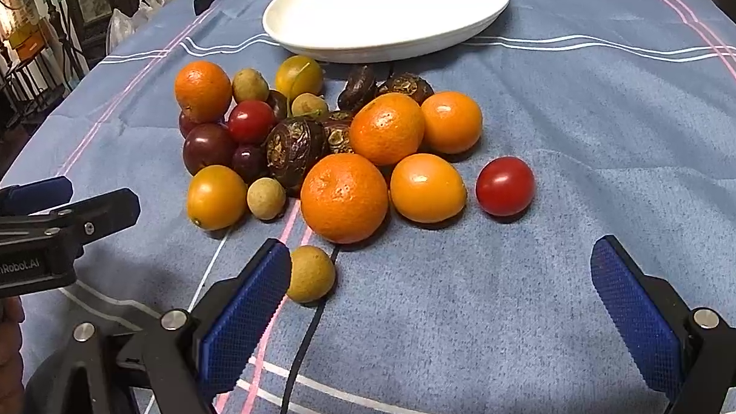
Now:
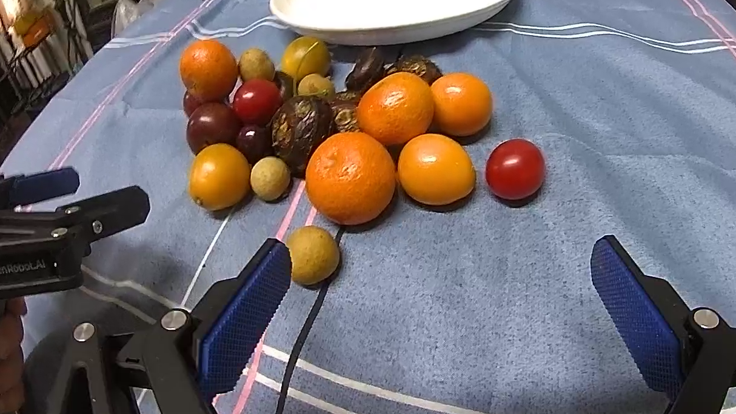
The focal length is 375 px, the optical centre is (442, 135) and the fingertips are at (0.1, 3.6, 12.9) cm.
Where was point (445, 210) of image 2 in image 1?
[437, 228]
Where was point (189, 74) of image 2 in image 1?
[184, 95]
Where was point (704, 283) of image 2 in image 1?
[694, 296]
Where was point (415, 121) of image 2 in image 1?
[406, 142]
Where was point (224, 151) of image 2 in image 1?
[220, 172]
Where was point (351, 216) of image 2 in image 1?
[345, 235]
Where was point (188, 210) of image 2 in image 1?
[186, 231]
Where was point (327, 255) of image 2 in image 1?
[323, 274]
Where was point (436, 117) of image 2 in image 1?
[426, 136]
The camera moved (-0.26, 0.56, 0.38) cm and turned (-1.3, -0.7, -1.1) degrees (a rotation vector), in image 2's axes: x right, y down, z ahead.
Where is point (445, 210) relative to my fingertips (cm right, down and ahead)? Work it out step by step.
Match in image 1: (437, 228)
Lens distortion: small
Corrected for the turn = (437, 228) rotated by (1.3, 0.7, 1.1) degrees = (440, 219)
Parallax in y = 219 − 210 = 9 px, too small to triangulate
Estimated depth ≈ 18.6 cm
Right of the camera = (x − centre x) × depth ÷ focal length = (445 − 442) × 18.6 ÷ 375 = 0.1 cm
Down from the camera = (y − centre y) × depth ÷ focal length = (210 − 135) × 18.6 ÷ 375 = 3.7 cm
From the fingertips = (right, down, depth) − fingertips = (0.1, 3.7, 18.6) − (0.1, 3.6, 12.9) = (0.0, 0.1, 5.7) cm
Between the fingers? no
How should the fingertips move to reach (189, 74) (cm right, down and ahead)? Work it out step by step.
Match in image 1: (184, 95)
Lens distortion: too large to triangulate
Estimated depth ≈ 19.9 cm
Right of the camera ≈ -16.3 cm
Down from the camera ≈ -4.0 cm
From the fingertips = (right, down, depth) − fingertips = (-16.3, -4.0, 19.9) − (0.1, 3.6, 12.9) = (-16.4, -7.6, 7.0) cm
Between the fingers? no
